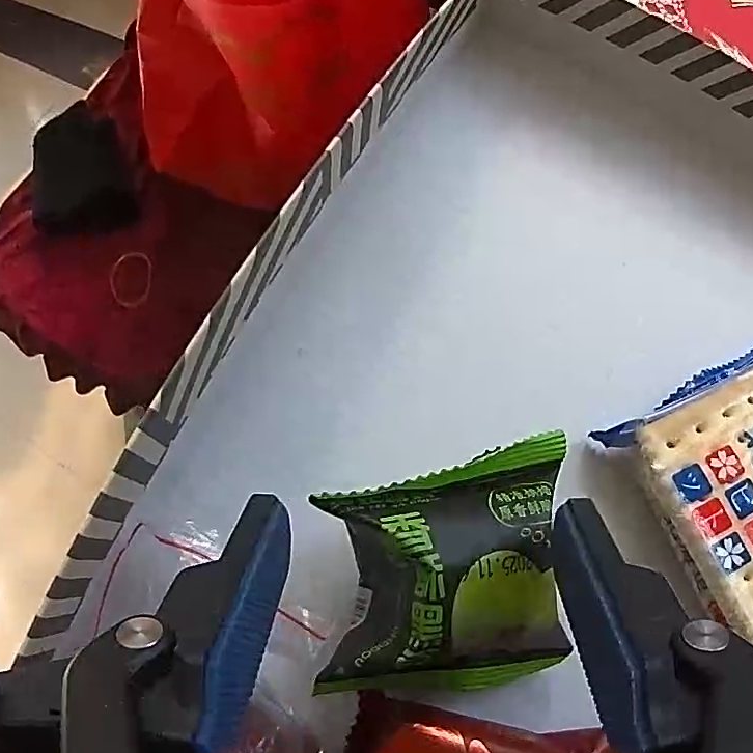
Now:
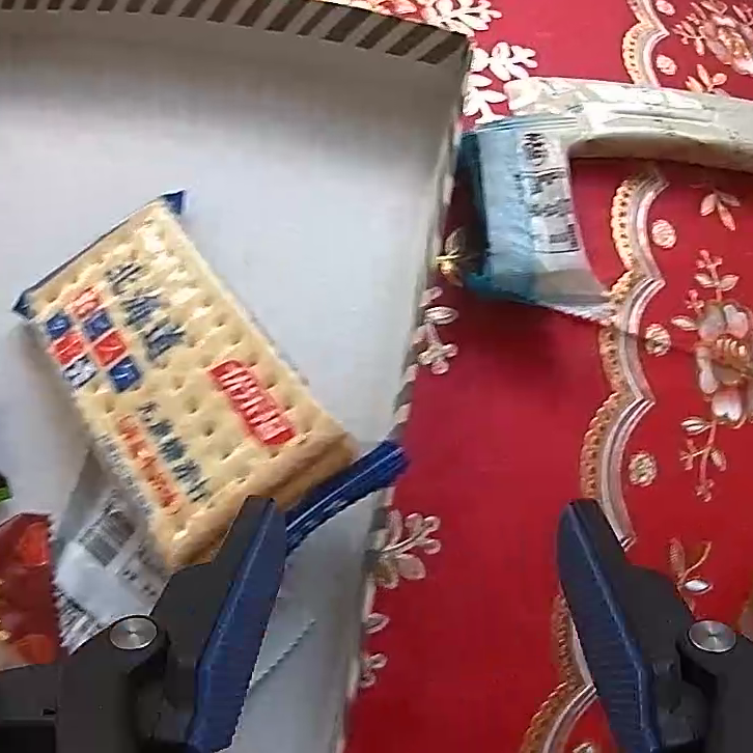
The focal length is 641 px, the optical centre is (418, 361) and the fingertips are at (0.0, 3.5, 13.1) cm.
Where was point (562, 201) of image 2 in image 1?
out of view
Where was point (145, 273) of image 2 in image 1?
out of view
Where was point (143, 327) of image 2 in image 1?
out of view
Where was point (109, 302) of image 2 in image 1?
out of view
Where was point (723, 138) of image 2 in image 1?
out of view
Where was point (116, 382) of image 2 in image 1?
out of view
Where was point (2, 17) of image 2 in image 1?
[533, 20]
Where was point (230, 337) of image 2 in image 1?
out of view
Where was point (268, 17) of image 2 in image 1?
out of view
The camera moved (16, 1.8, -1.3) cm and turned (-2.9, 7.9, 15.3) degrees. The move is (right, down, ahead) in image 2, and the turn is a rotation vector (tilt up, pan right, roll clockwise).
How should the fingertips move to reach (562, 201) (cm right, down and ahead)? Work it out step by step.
Same point in image 1: out of view, so can't triangulate
Depth ≈ 20.7 cm
Right of the camera ≈ 4.8 cm
Down from the camera ≈ -5.4 cm
From the fingertips = (right, down, depth) − fingertips = (4.8, -5.4, 20.7) − (0.0, 3.5, 13.1) = (4.8, -8.9, 7.6) cm
Between the fingers? no
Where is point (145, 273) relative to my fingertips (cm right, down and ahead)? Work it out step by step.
Same point in image 1: out of view, so can't triangulate
Depth ≈ 17.6 cm
Right of the camera ≈ -8.1 cm
Down from the camera ≈ -2.6 cm
From the fingertips = (right, down, depth) − fingertips = (-8.1, -2.6, 17.6) − (0.0, 3.5, 13.1) = (-8.1, -6.1, 4.5) cm
Between the fingers? no
